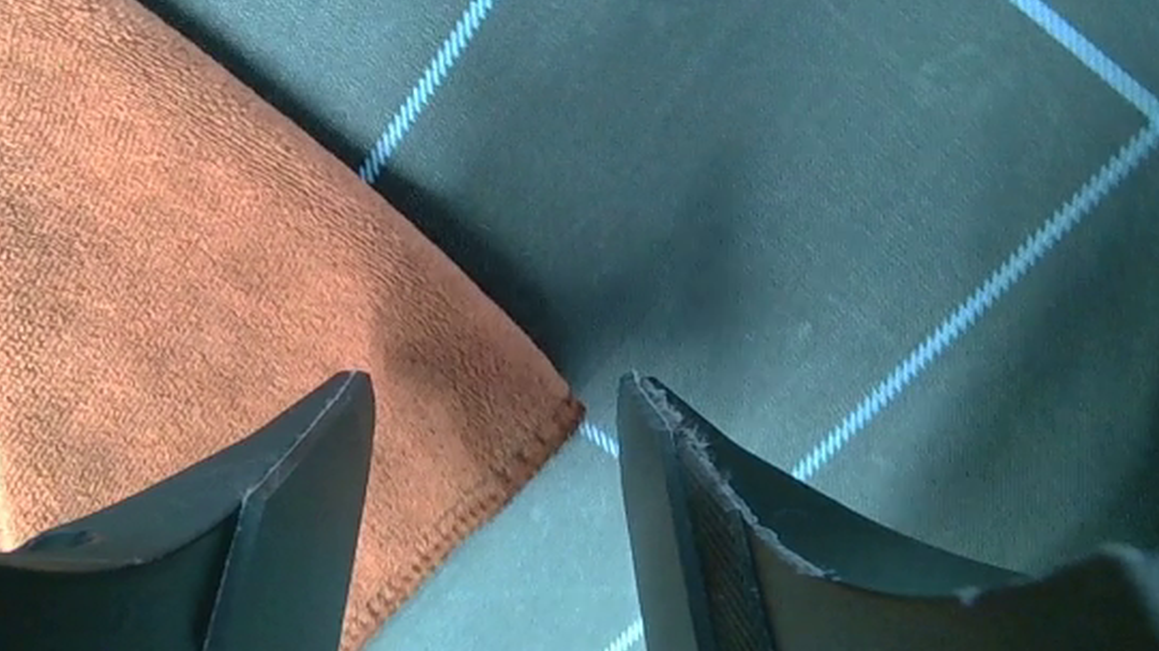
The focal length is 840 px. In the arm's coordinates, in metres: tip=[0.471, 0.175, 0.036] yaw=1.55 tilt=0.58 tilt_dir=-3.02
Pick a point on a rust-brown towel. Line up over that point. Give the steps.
Rust-brown towel: at (97, 260)
Where the gripper would land: (496, 371)
Offset right in the picture ≈ -0.076 m
Offset up in the picture ≈ 0.019 m
Picture right, in the arm's axes = (cos(yaw), sin(yaw)) = (cos(1.55), sin(1.55)) = (0.021, 1.000)
Picture up, in the arm's axes = (-sin(yaw), cos(yaw)) = (-1.000, 0.021)
Move = offset right × picture right + offset up × picture up = -0.076 × (0.021, 1.000) + 0.019 × (-1.000, 0.021) = (-0.021, -0.076) m
Goal = tip + move = (0.471, 0.175) + (-0.021, -0.076) = (0.450, 0.099) m
Length of the move = √((-0.021)² + (-0.076)²) = 0.079 m
Already lined up (within 0.02 m)? 0.079 ≥ 0.02, so no
